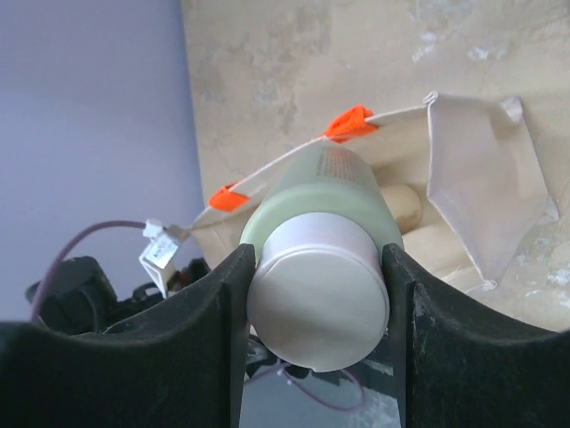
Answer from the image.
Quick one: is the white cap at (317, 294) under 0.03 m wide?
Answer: nope
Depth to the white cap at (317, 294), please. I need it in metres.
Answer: 0.122
